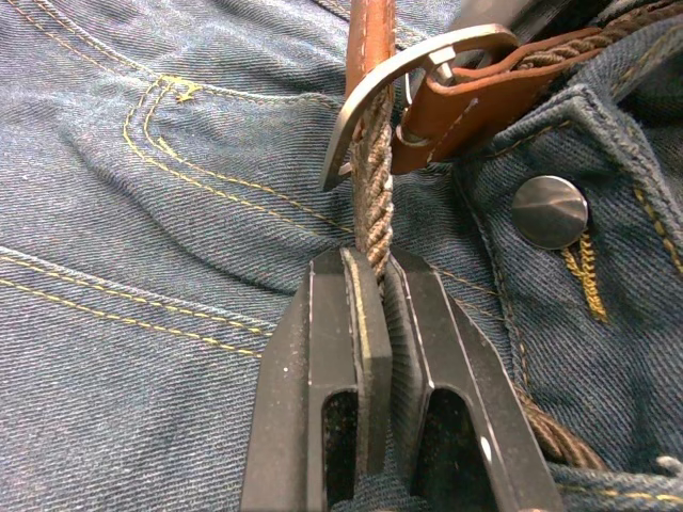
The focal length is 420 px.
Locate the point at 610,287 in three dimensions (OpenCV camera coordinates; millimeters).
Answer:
(52, 7, 81)

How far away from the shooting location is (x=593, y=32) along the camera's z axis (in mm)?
86

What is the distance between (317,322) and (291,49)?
12.8 centimetres

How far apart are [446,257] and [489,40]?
0.171ft

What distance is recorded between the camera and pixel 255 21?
6.82 inches

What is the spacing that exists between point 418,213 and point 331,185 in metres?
0.031

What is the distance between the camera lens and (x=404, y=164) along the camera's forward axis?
9.2 centimetres

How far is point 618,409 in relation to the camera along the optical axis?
0.078m

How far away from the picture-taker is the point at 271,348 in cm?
6.3

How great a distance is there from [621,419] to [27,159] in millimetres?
177

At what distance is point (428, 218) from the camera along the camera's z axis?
0.372ft

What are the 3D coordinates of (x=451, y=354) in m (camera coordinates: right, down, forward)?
(0.016, 0.015, 0.062)

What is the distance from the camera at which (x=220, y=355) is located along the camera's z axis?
0.332 ft

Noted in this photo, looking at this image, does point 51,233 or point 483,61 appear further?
point 51,233

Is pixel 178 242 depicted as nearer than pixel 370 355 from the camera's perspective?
No

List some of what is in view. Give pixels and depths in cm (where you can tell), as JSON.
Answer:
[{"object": "buckle", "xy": [411, 80]}, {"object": "belt", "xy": [372, 204], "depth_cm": 7.9}]

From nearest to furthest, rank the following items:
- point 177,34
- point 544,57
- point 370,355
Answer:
1. point 370,355
2. point 544,57
3. point 177,34

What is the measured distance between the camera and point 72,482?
88 millimetres
